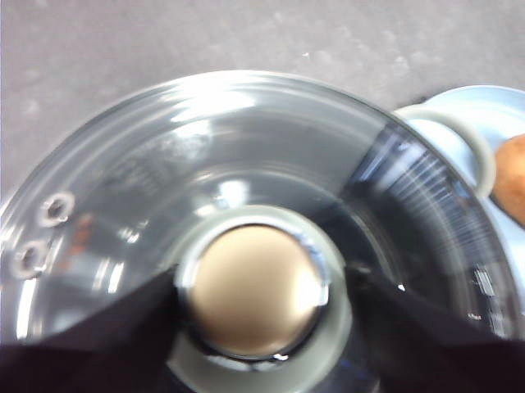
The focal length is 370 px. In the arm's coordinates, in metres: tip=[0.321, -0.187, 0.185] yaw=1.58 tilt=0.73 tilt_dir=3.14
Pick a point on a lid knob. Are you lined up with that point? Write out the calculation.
Lid knob: at (256, 288)
Spot straight below the gripper: (268, 272)
Offset right in the image ≈ -0.004 m
Offset up in the image ≈ -0.008 m
Image right, in the arm's axes = (cos(yaw), sin(yaw)) = (cos(1.58), sin(1.58)) = (-0.009, 1.000)
Image up, in the arm's axes = (-sin(yaw), cos(yaw)) = (-1.000, -0.009)
Move = offset right × image right + offset up × image up = -0.004 × (-0.009, 1.000) + (-0.008) × (-1.000, -0.009) = (0.008, -0.004) m
New position = tip + move = (0.321, -0.187) + (0.008, -0.004) = (0.329, -0.191) m
Distance to move = √(0.008² + (-0.004)²) = 0.009 m
Lined up (within 0.02 m)? 0.009 < 0.02, so yes
